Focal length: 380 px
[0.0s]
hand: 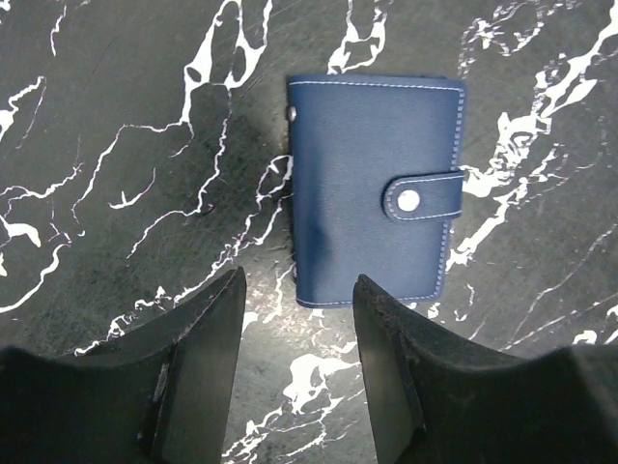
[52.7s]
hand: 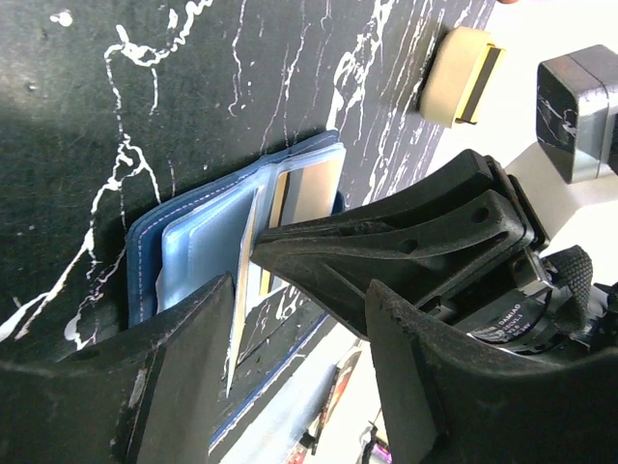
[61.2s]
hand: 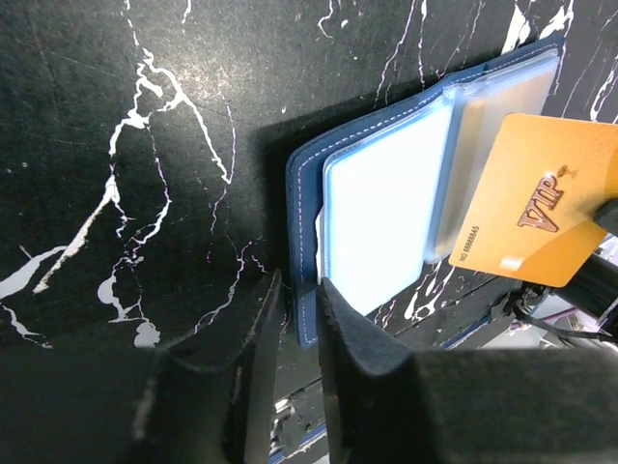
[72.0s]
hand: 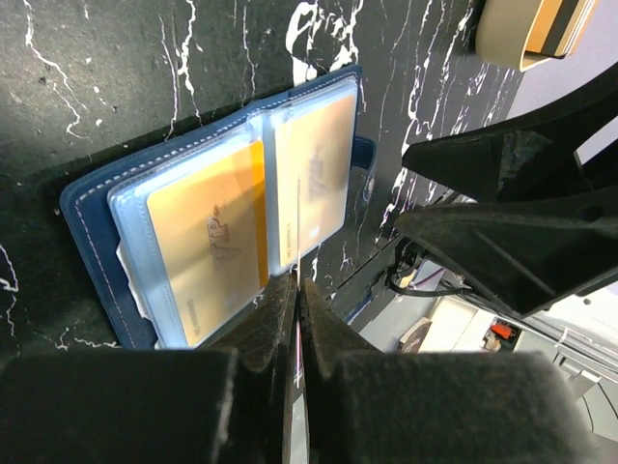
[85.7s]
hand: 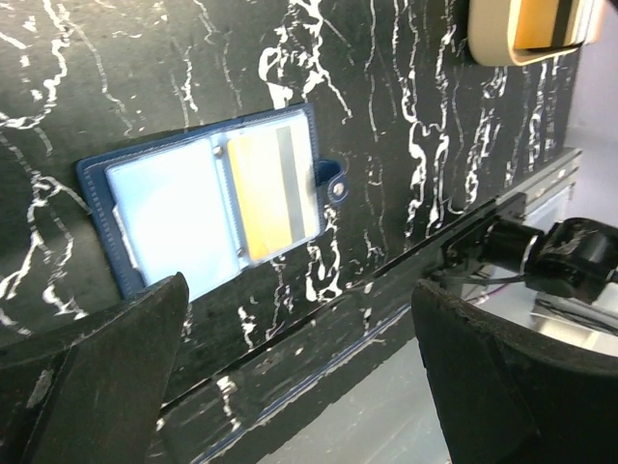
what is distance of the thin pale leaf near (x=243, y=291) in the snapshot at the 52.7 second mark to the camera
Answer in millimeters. 205
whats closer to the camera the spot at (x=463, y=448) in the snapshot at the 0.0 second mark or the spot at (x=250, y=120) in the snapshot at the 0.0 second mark spot at (x=463, y=448) in the snapshot at the 0.0 second mark
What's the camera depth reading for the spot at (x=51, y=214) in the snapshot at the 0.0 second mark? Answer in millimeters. 174
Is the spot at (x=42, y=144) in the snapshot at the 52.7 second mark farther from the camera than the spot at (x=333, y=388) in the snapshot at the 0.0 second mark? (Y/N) N
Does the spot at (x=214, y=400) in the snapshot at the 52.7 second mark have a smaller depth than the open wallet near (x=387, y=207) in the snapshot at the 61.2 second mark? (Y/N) Y
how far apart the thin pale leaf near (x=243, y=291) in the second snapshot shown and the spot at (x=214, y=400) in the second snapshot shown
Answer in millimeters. 87
